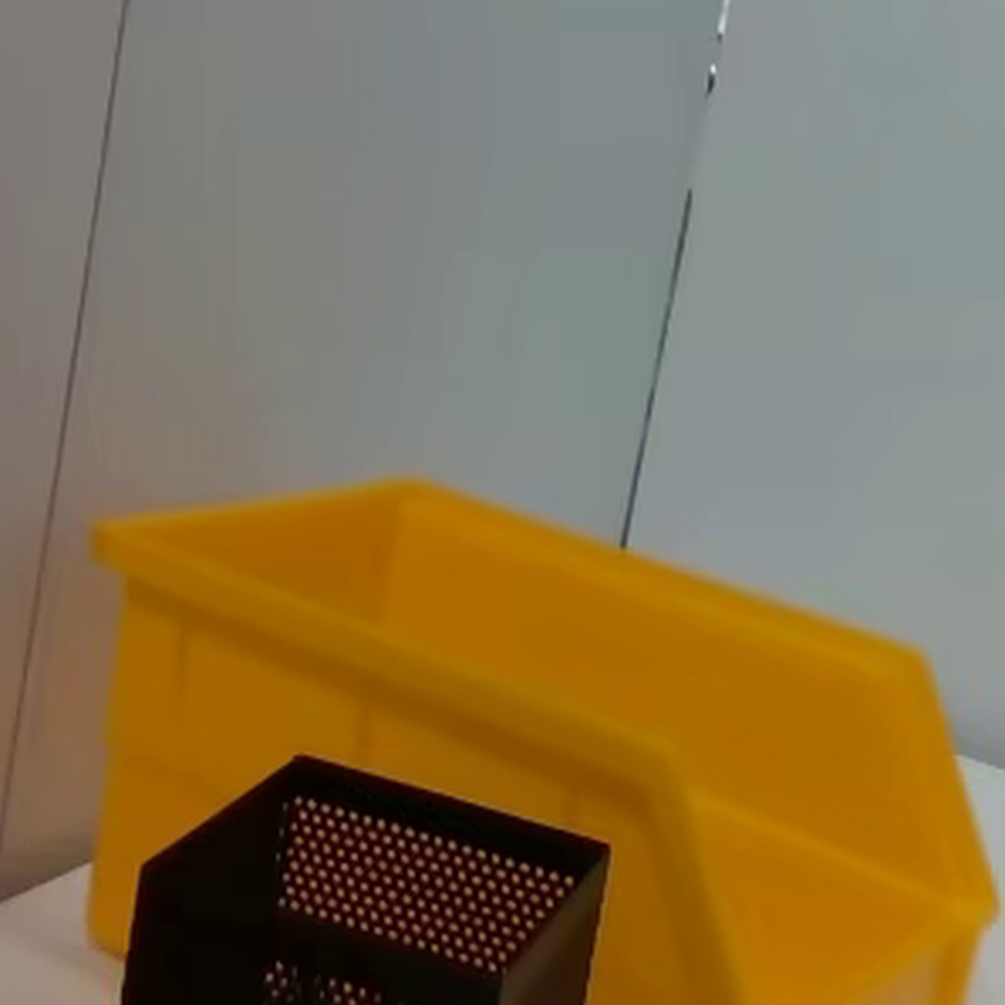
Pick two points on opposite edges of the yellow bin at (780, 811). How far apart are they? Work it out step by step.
Real size ~ 23.9 cm
Opposite edges: (117, 667), (972, 959)
Size in the image = sqrt((972 - 117)**2 + (959 - 667)**2) = 903 px
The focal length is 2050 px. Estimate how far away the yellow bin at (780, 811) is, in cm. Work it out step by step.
Distance from the camera = focal length * real size / size in the image = 2050 * 23.9 / 903 = 54.3 cm
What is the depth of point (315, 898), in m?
0.435
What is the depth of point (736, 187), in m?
0.932
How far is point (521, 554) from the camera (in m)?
0.632
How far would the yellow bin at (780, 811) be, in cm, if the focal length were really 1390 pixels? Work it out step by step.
Distance from the camera = focal length * real size / size in the image = 1390 * 23.9 / 903 = 36.8 cm
